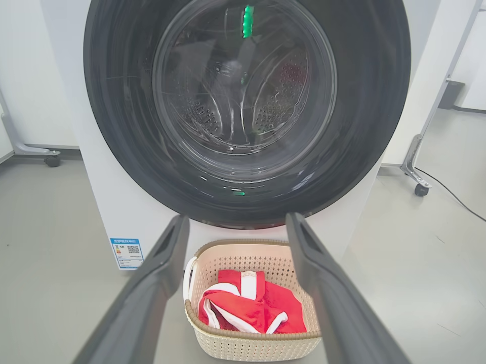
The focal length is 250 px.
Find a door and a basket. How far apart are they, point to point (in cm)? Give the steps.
Door: at (365, 127), depth ≈ 39.3 cm
Basket: at (254, 344), depth ≈ 40.3 cm
Offset across the image ≈ 39.6 cm
Depth offset = 40.3 - 39.3 = 1.0 cm
Total distance = sqrt(offset across the image^2 + depth offset^2) = sqrt(39.6^2 + 1.0^2) = 39.6 cm
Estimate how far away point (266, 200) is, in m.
0.465
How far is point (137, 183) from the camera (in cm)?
46.5
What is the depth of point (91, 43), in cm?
33.3
